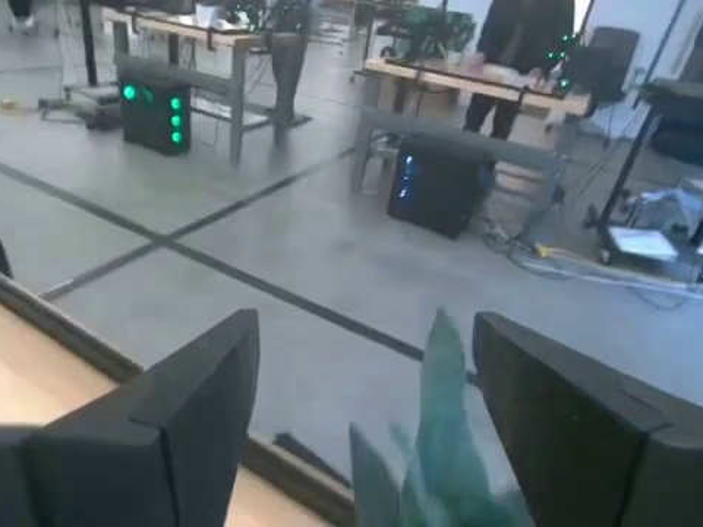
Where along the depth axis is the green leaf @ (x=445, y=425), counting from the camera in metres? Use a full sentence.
The camera is separated from the green leaf @ (x=445, y=425) by 0.26 m.
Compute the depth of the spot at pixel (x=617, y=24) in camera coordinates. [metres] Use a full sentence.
The distance between the lens and the spot at pixel (x=617, y=24) is 3.89 m.
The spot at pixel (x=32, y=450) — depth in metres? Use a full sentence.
The spot at pixel (x=32, y=450) lies at roughly 0.04 m from the camera.
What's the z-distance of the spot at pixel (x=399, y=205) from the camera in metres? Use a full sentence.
The spot at pixel (x=399, y=205) has a depth from the camera of 3.12 m.
